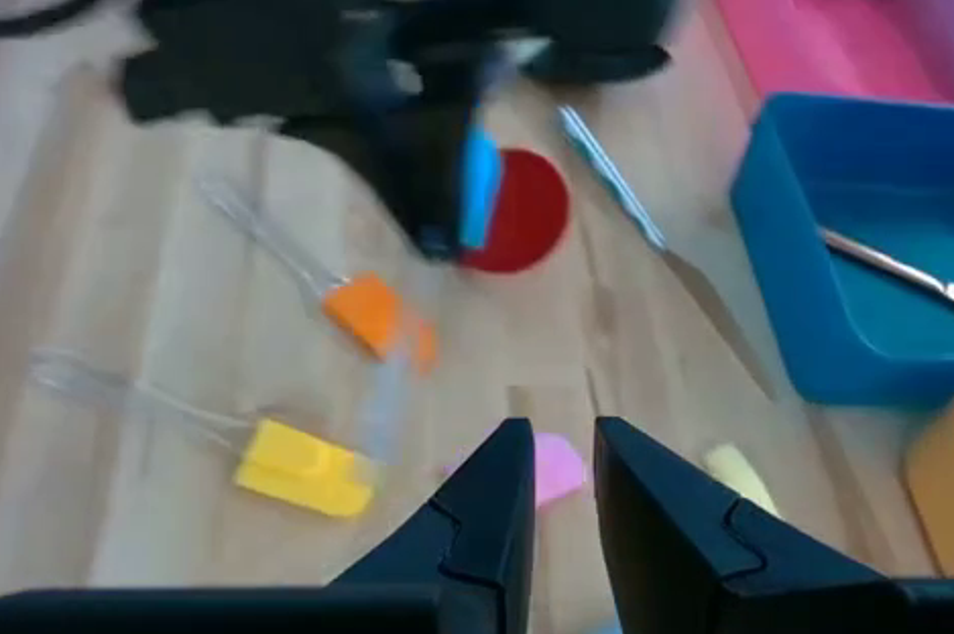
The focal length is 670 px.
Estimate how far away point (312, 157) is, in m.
0.40
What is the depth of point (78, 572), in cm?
26.4
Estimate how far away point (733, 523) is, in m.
0.07
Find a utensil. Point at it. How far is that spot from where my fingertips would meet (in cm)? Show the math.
Where the fingertips would meet: pixel (578, 451), depth: about 10.9 cm
Utensil: pixel (690, 275), depth: about 39.8 cm
Ahead = object depth - fingertip depth = 39.8 - 10.9 = 28.9 cm
Right of the fingertips: about 9.5 cm
Down from the fingertips: about -5.6 cm
Distance = sqrt(ahead^2 + right^2 + down^2) = sqrt(28.9^2 + 9.5^2 + (-5.6)^2) = 30.9 cm
